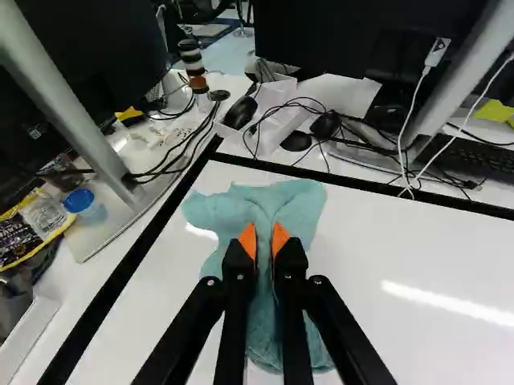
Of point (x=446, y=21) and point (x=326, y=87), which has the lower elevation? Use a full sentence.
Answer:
Of point (x=446, y=21) and point (x=326, y=87), point (x=326, y=87) is lower.
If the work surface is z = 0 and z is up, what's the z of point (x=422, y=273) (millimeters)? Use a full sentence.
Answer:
Point (x=422, y=273) is 0 mm above the work surface.
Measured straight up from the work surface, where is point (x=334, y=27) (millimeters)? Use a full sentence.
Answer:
Point (x=334, y=27) is 214 mm above the work surface.
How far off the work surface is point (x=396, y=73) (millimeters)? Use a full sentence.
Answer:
Measured up from the work surface, point (x=396, y=73) is at 151 mm.
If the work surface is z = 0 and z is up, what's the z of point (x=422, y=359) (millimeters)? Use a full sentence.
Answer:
Measured up from the work surface, point (x=422, y=359) is at 0 mm.
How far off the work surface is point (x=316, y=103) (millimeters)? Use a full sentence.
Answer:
Measured up from the work surface, point (x=316, y=103) is at 43 mm.
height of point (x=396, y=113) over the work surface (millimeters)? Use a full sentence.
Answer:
Point (x=396, y=113) is 51 mm above the work surface.
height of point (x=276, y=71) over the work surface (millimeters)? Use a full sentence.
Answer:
Relative to the work surface, the height of point (x=276, y=71) is 96 mm.
